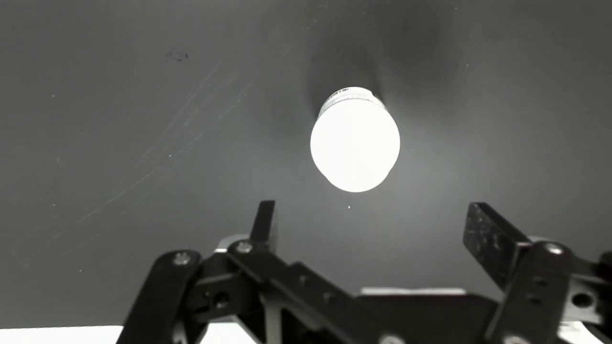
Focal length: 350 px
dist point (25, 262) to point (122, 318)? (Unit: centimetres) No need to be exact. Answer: 12 centimetres
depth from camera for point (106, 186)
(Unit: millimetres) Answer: 332 millimetres
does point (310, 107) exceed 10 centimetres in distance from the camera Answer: Yes
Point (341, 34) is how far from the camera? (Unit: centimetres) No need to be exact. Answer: 27 centimetres
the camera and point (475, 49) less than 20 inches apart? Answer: Yes
